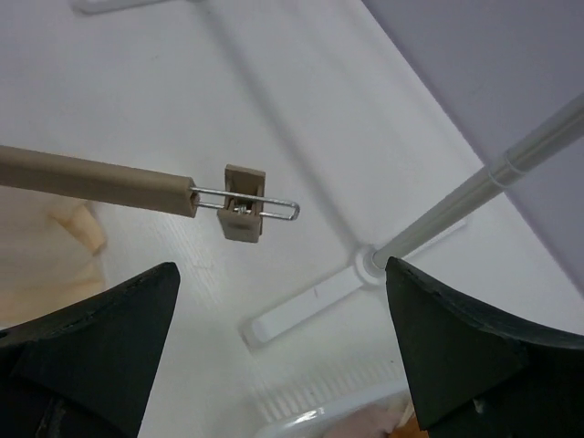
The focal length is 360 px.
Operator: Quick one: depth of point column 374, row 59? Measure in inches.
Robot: From the lens, point column 374, row 59 is about 24.3 inches away.
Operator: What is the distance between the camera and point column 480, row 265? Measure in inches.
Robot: From the viewpoint of this photo, point column 480, row 265 is 20.8 inches away.
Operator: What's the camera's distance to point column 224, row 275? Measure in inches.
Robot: By my estimate, point column 224, row 275 is 17.3 inches from the camera.
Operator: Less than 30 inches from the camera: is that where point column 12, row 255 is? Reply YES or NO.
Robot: YES
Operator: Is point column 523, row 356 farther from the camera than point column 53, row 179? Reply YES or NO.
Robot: NO
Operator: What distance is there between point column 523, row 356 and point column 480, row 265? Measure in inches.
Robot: A straight line from point column 523, row 356 to point column 480, row 265 would be 20.7 inches long.
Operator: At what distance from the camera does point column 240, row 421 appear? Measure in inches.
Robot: By my estimate, point column 240, row 421 is 15.4 inches from the camera.
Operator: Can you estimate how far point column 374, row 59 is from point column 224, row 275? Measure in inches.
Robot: The direct distance between point column 224, row 275 and point column 374, row 59 works out to 17.6 inches.
